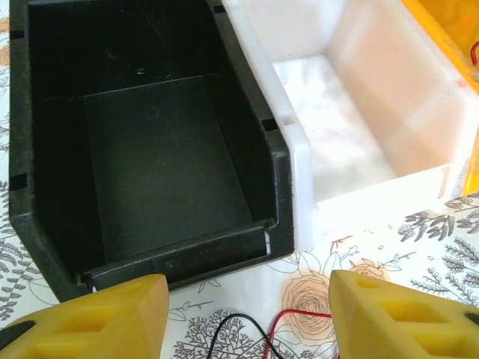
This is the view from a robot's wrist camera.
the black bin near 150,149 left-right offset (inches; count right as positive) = -2.8
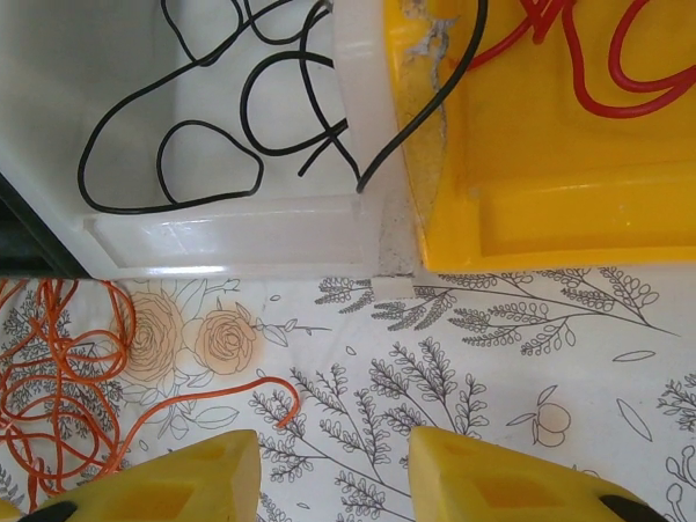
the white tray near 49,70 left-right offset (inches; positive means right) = -3.5
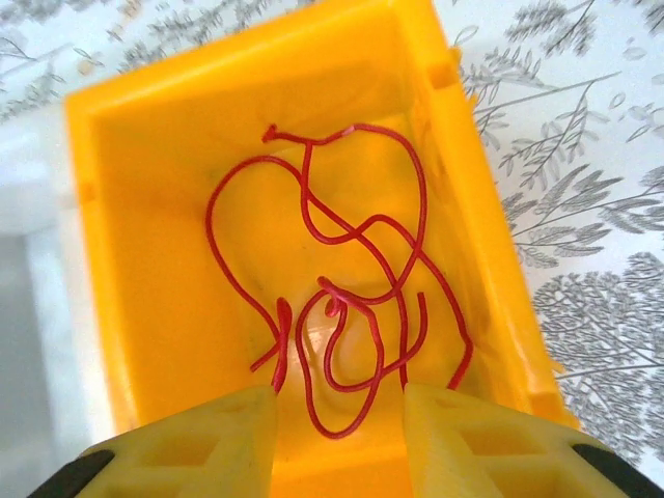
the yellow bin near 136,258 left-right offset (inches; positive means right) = -2.6
